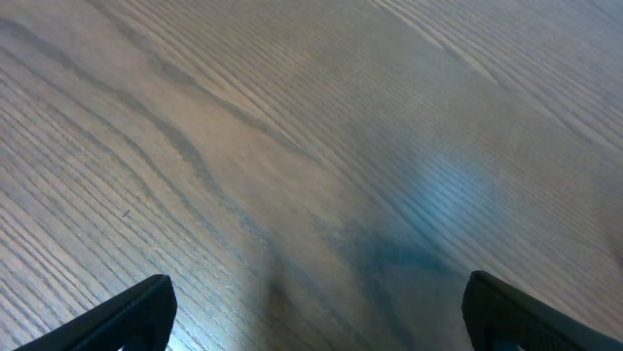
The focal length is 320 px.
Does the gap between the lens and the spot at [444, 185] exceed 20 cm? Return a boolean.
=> true
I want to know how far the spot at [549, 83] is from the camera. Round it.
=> About 31 cm.
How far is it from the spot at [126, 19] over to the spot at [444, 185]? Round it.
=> Approximately 29 cm.
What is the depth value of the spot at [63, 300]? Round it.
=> Maybe 17 cm.
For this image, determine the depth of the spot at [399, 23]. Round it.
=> Its depth is about 31 cm.
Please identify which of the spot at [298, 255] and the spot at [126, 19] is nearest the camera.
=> It's the spot at [298, 255].
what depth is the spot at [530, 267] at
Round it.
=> It's 22 cm away.
